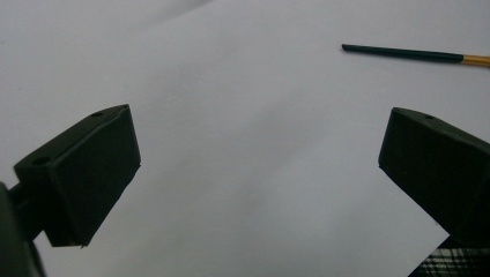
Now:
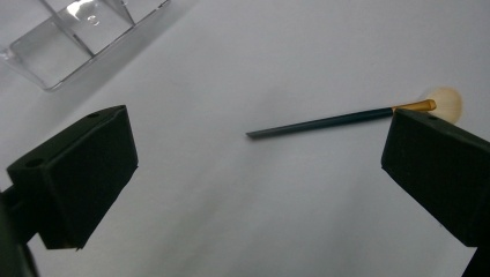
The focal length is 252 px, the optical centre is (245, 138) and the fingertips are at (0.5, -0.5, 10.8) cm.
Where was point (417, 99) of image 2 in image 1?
[487, 55]
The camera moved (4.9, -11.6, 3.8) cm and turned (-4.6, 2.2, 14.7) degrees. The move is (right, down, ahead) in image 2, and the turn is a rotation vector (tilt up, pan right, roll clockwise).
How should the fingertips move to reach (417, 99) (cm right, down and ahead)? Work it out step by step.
Match in image 1: (487, 55)
Lens distortion: small
With the camera's turn undone = (487, 55) rotated by (4.6, -2.2, -14.7) degrees = (447, -23)
Shift in y = -23 - 99 = -122 px
Pixels from centre = -23 - 138 = -161 px
Depth = (focal length · move down - pixels from centre · move ahead) / shift = (252 · (-11.6) - (-161) · 3.8) / (-122) = (-2923.2 - (-611.8)) / (-122) = -2311.4 / (-122) = 18.9 cm
Right of the camera ≈ 13.1 cm
Down from the camera ≈ -3.0 cm
Offset = (right, down, depth) - fingertips = (13.1, -3.0, 18.9) - (0.5, -0.5, 10.8) = (12.6, -2.5, 8.1) cm
Between the fingers? no
